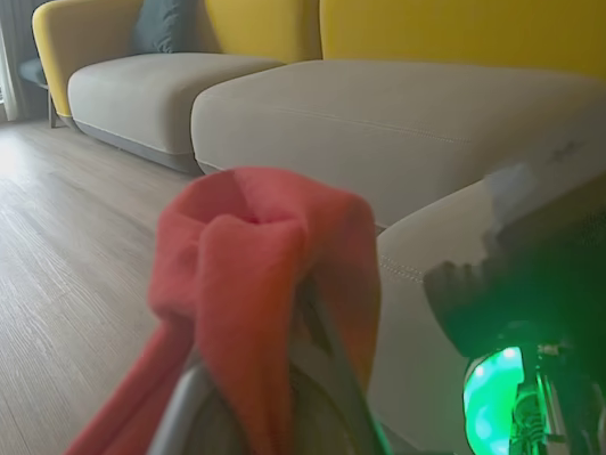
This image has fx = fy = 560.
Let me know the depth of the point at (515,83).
1210 millimetres

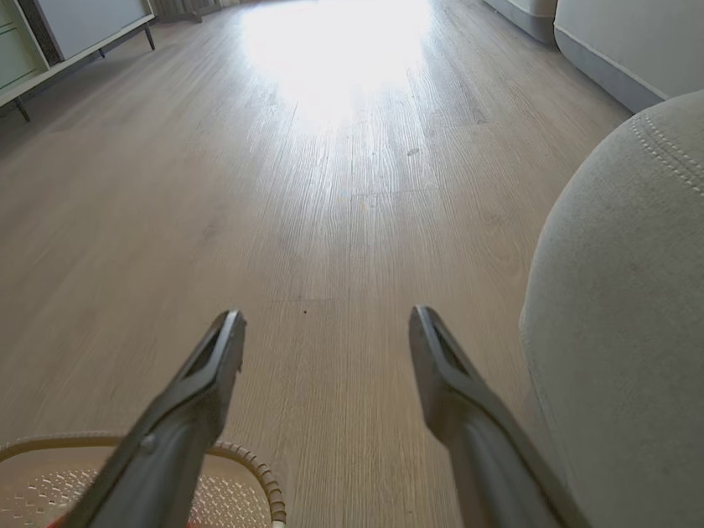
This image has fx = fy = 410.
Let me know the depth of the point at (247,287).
684 millimetres

